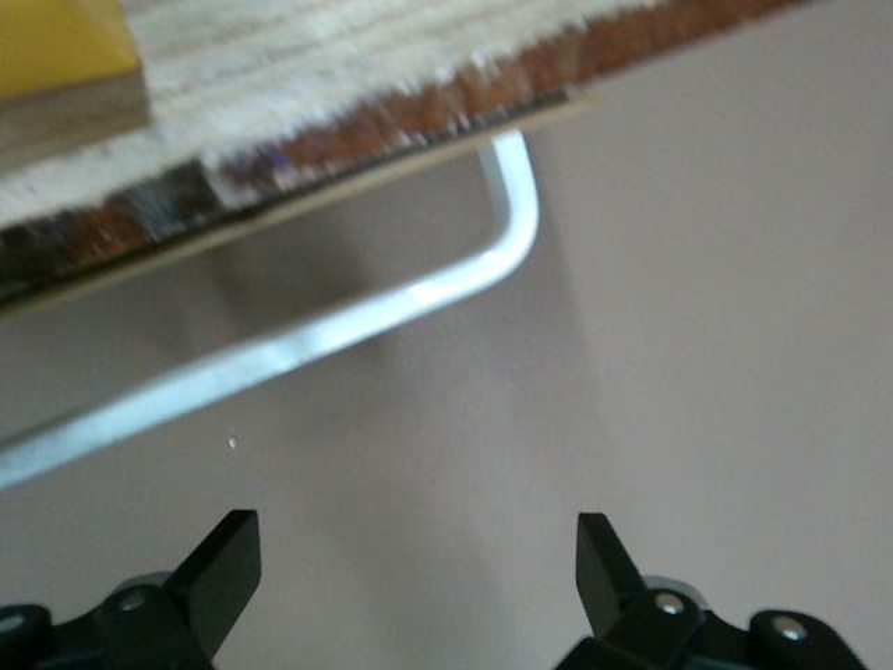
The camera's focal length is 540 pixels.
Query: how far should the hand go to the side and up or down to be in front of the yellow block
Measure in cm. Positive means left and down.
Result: 9.5, -14.4
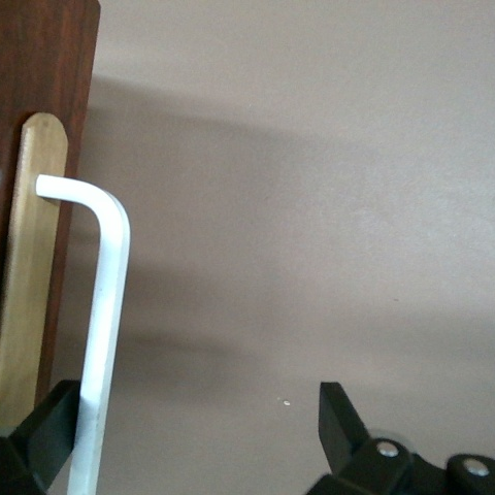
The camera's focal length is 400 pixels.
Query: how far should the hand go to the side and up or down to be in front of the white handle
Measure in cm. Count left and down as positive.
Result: 4.9, -8.6
